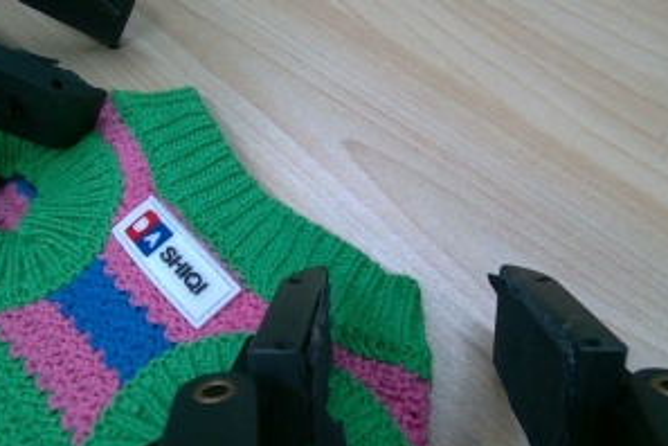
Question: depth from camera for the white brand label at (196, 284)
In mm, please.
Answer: 119

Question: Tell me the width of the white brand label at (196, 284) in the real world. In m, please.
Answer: 0.014

